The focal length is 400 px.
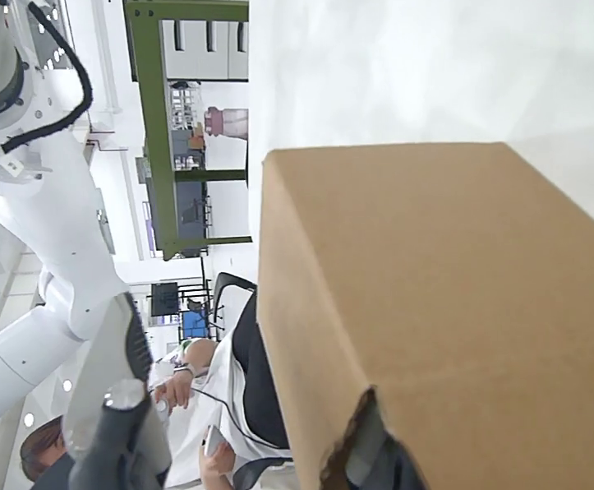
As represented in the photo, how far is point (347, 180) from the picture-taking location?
0.10 meters

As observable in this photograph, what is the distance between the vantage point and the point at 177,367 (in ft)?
3.46

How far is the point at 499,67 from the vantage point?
0.13 metres

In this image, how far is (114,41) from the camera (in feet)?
19.04

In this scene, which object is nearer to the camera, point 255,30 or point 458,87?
point 458,87

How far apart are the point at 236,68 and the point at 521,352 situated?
5.365ft

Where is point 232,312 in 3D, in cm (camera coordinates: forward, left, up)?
(104.6, 17.7, -17.6)

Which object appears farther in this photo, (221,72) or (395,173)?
(221,72)

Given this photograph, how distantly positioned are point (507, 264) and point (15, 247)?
714.2 cm

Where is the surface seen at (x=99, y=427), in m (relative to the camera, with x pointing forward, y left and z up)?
(0.078, 0.043, -0.039)

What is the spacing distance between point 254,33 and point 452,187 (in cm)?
44.5

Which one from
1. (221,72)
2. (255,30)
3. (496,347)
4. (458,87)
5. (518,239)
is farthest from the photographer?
(221,72)

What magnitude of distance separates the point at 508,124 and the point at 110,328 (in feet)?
0.45

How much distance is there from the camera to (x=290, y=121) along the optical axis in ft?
1.21

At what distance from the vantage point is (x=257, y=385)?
86.0 centimetres

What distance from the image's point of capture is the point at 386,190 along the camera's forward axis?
10.2 centimetres

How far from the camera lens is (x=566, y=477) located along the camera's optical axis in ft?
0.18

